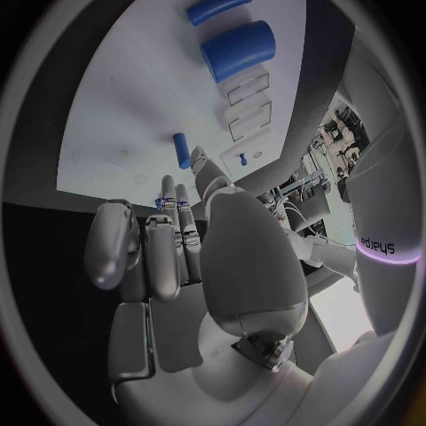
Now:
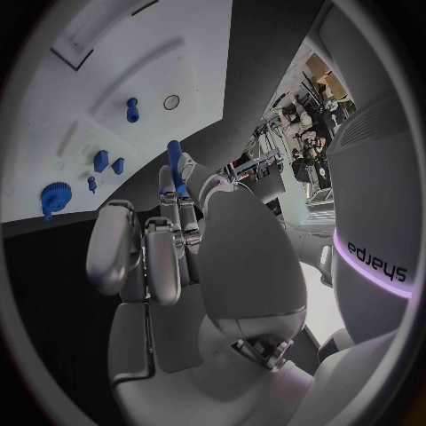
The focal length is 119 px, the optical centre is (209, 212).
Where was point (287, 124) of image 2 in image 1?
[330, 142]
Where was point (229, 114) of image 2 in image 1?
[284, 154]
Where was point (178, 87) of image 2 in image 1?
[262, 145]
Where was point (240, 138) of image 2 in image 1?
[290, 166]
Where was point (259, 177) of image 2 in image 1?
[304, 199]
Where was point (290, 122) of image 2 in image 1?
[333, 139]
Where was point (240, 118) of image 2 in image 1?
[290, 155]
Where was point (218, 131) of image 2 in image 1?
[275, 164]
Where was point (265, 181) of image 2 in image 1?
[310, 202]
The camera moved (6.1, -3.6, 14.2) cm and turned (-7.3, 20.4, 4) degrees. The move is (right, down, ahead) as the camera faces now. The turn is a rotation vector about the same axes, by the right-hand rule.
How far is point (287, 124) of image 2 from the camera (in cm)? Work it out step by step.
Same point in image 1: (330, 142)
Lens distortion: too large to triangulate
Estimated depth ≈ 199.2 cm
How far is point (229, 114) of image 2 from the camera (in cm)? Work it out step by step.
Same point in image 1: (284, 154)
Lens distortion: too large to triangulate
Estimated depth ≈ 23.6 cm
